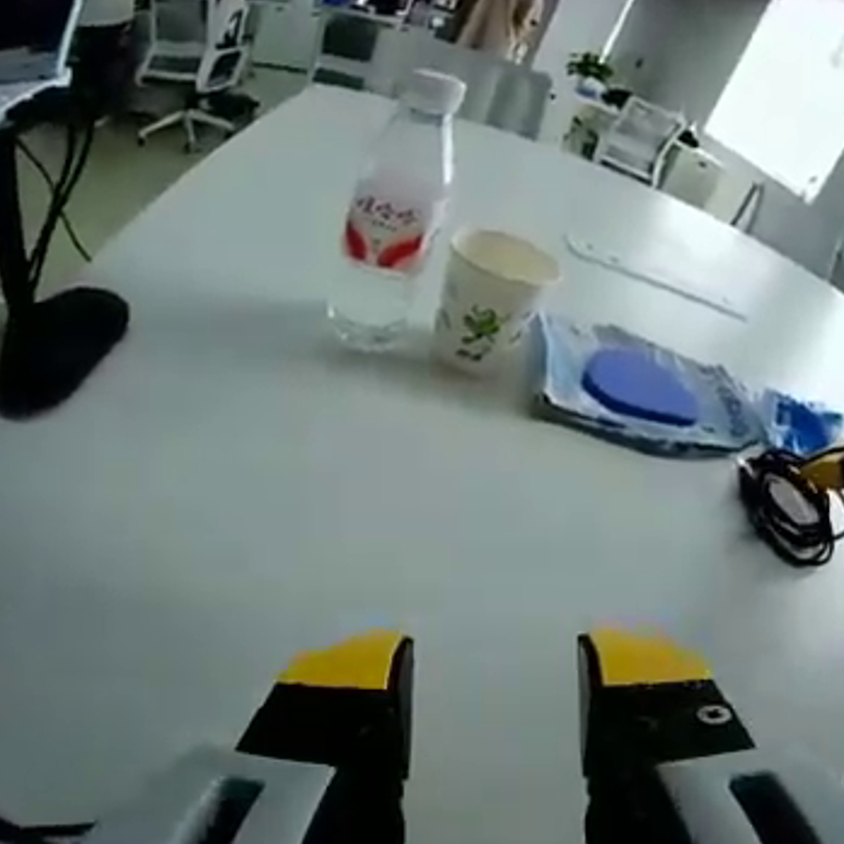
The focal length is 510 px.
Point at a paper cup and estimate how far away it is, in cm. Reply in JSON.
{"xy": [472, 344], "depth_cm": 31.9}
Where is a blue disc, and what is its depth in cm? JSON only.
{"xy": [629, 383], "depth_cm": 38.5}
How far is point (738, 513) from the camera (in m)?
0.34
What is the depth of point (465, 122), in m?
0.94
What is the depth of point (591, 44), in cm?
439.2
